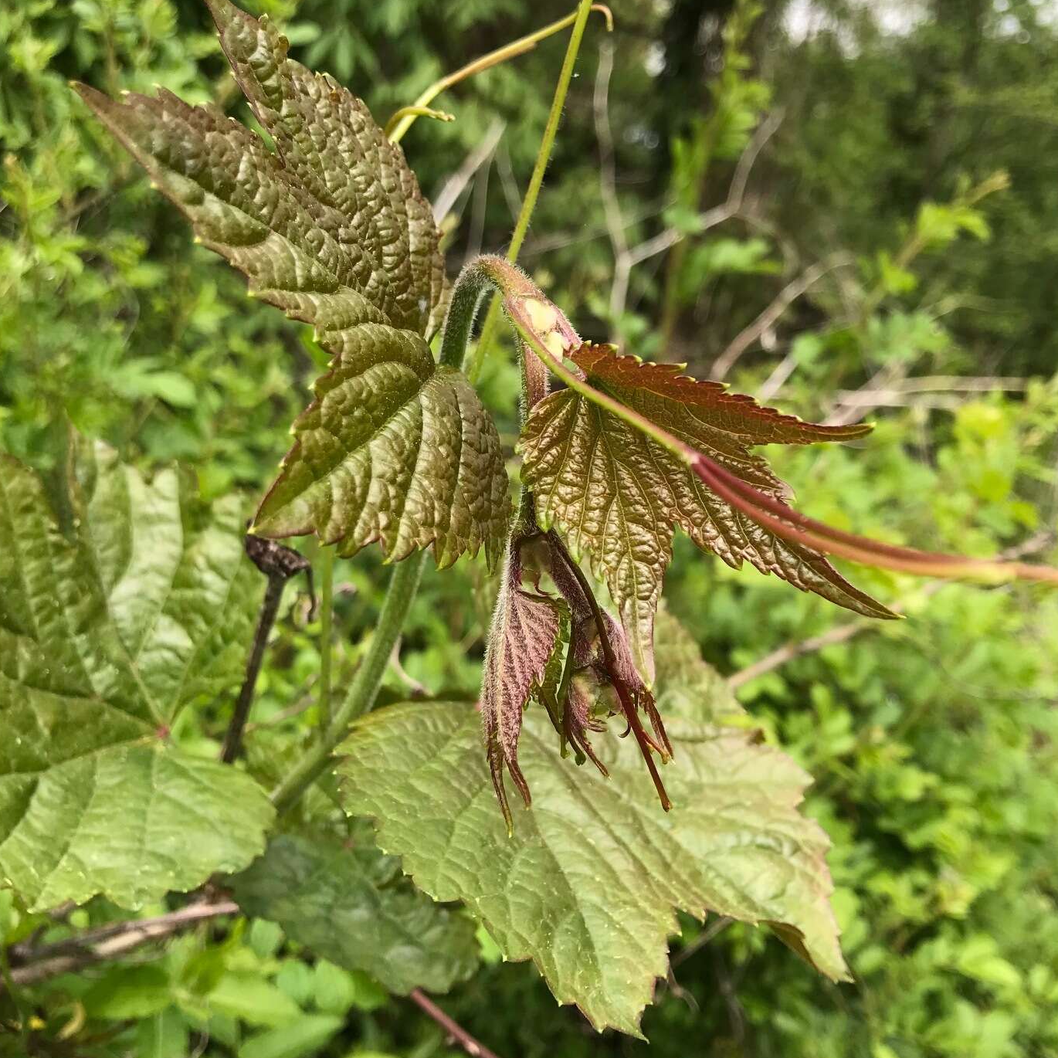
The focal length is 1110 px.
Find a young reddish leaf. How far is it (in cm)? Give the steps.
Location: (662, 486)
Opposite edges: (530, 414), (889, 613)
Apparent span = sqrt((889 - 530)^2 + (613 - 414)^2) = 410 px
Actual span ≈ 4.6 cm
Depth = focal length * actual span / apparent span = 1110 * 4.6 / 410 = 12.5 cm
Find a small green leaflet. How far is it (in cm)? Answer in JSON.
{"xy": [336, 283], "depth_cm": 12.8}
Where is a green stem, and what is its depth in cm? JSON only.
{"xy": [553, 121], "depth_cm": 14.8}
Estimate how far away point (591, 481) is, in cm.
12.7
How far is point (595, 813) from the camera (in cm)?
17.8
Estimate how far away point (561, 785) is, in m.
0.18
